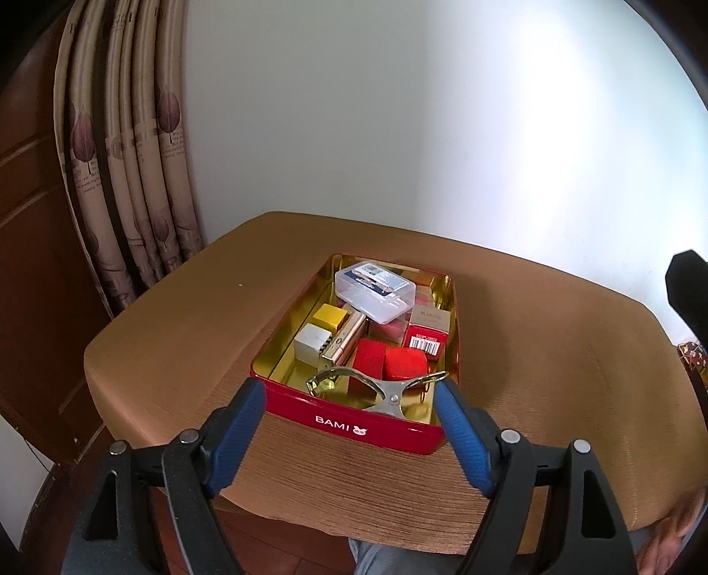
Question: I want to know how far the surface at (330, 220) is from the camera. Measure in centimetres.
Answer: 60.7 cm.

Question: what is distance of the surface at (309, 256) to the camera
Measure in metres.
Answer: 0.459 m.

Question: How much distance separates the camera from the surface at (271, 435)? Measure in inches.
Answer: 8.1 in.

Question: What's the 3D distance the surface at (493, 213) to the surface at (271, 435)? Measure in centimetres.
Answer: 57.4 cm.

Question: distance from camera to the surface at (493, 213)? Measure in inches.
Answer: 20.1 in.

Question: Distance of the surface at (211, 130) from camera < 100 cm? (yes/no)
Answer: Yes.

